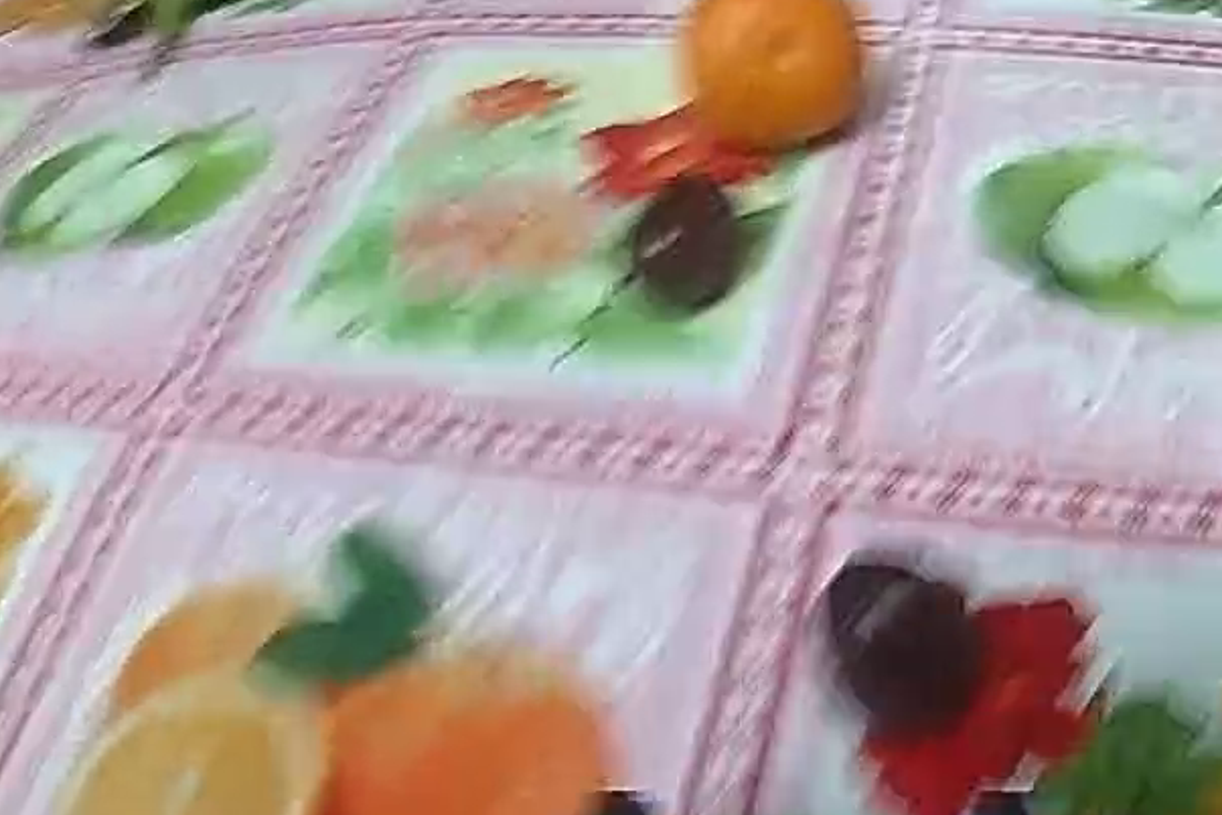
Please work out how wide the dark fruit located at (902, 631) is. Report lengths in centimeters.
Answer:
2.0 centimeters
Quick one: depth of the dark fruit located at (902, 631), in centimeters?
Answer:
15.9 centimeters
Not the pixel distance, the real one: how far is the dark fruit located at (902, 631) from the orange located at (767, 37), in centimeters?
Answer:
11.6 centimeters
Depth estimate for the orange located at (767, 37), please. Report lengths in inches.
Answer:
8.4 inches
